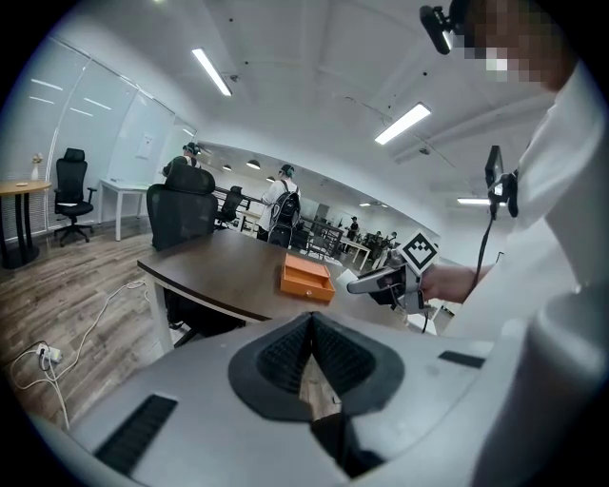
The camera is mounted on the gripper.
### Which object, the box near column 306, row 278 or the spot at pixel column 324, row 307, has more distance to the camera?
box near column 306, row 278

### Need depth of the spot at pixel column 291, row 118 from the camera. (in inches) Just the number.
107.5

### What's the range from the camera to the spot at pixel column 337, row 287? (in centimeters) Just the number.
79.3

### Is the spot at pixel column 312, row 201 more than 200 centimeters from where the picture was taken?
yes

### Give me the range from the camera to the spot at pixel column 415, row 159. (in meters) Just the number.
3.054

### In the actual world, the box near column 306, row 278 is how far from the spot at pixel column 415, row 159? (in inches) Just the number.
178.6

